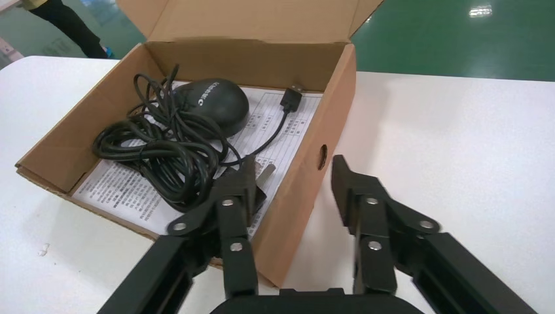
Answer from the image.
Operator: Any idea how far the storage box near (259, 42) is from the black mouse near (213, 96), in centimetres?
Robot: 6.1
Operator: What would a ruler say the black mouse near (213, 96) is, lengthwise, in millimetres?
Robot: 60
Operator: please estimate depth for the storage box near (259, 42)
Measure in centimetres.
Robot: 24.2
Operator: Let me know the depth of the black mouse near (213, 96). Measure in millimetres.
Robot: 233
